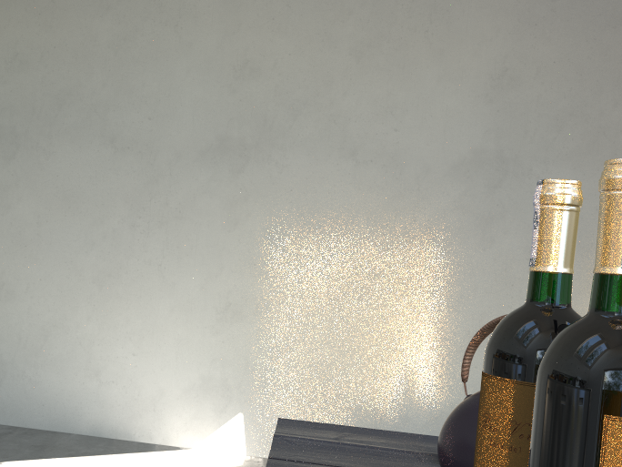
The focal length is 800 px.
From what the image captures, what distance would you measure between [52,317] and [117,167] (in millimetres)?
917

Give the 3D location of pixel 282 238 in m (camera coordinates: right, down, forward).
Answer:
(-0.15, 0.03, 4.29)

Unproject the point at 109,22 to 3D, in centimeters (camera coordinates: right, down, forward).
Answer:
(-109, -116, 434)

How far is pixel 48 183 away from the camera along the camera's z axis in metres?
4.31

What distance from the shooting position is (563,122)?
14.1 feet

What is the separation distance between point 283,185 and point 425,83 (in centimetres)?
88

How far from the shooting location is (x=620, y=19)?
432 cm

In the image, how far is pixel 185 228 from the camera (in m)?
4.29

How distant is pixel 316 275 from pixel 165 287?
0.82 meters

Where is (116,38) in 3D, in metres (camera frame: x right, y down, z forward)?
(-1.05, -1.07, 4.34)

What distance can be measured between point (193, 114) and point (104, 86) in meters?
0.52

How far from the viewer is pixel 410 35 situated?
170 inches

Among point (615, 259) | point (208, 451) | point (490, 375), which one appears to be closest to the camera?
point (615, 259)

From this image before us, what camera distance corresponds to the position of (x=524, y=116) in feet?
14.1

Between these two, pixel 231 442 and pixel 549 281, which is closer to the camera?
pixel 549 281

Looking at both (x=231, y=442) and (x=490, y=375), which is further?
(x=231, y=442)

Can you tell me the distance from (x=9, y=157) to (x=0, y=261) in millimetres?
596

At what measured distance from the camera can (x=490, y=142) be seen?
14.1ft

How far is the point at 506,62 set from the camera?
4.31 m

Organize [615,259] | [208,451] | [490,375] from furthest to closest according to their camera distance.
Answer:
[208,451] → [490,375] → [615,259]

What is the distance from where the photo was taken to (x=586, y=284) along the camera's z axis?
4268mm

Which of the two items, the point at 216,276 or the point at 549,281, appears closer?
the point at 549,281

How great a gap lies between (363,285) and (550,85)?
53.0 inches
